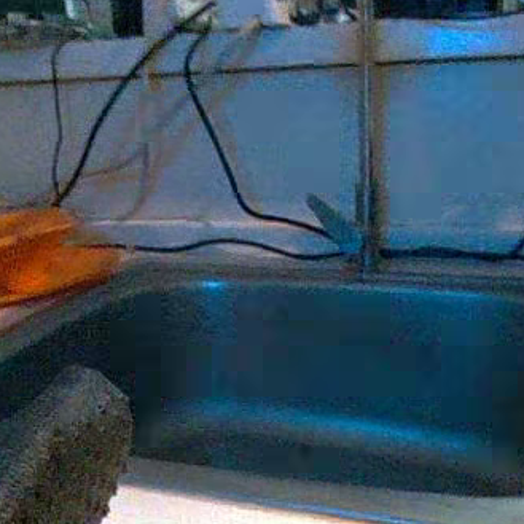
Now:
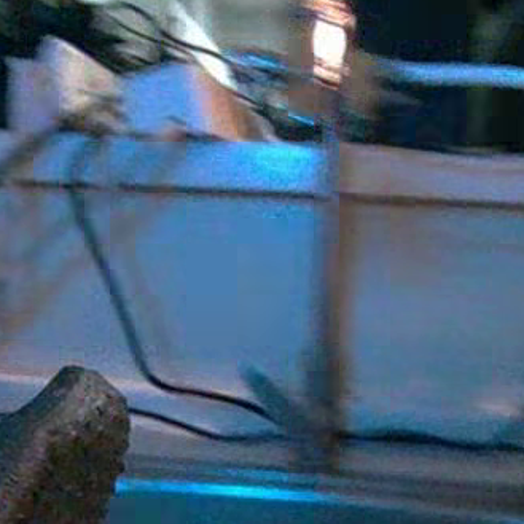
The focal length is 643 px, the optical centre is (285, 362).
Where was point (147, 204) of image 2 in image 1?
[238, 82]
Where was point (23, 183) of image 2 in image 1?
[154, 75]
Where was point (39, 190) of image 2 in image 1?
[165, 79]
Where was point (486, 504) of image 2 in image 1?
[479, 286]
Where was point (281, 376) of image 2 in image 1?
[338, 206]
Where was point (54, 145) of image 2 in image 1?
[174, 44]
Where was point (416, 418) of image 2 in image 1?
[441, 234]
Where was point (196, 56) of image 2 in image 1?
out of view
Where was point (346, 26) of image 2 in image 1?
out of view
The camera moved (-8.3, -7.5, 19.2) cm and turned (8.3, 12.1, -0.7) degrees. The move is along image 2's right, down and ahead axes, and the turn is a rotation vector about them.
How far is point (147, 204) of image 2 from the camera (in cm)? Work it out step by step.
In image 1: (238, 82)
Lens distortion: small
Corrected for the turn = (238, 82) rotated by (-8.3, -12.1, 0.7) degrees = (106, 178)
Disparity in x = 106 - 147 = -41 px
Pixels from centre = 106 - 285 = -179 px
Depth = (focal length * move right - pixels from centre * move ahead) / disparity = (643 * (-8.3) - (-179) * 19.2) / (-41) = (-5336.9 - (-3436.8)) / (-41) = -1900.1 / (-41) = 46.3 cm
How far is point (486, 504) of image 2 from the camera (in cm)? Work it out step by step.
In image 1: (479, 286)
Lens distortion: small
Corrected for the turn = (479, 286) rotated by (-8.3, -12.1, 0.7) degrees = (337, 382)
Disparity in x = 337 - 486 = -149 px
Pixels from centre = 337 - 285 = 52 px
Depth = (focal length * move right - pixels from centre * move ahead) / disparity = (643 * (-8.3) - 52 * 19.2) / (-149) = (-5336.9 - 998.4) / (-149) = -6335.3 / (-149) = 42.5 cm
